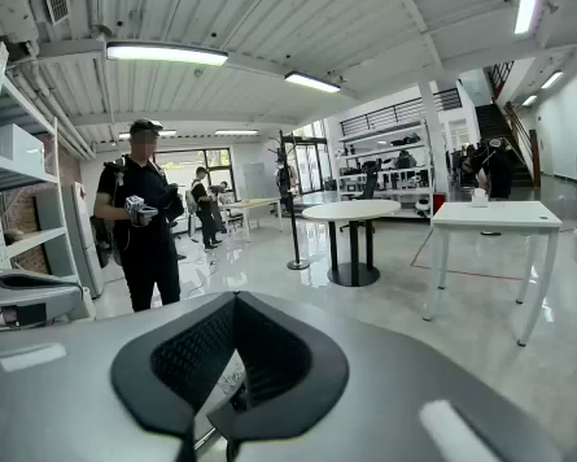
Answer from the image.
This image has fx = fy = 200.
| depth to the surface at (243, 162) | 4.92 meters |
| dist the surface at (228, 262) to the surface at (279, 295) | 1.19 meters |
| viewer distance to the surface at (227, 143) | 4.67 meters |
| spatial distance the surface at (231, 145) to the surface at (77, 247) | 4.22 meters |
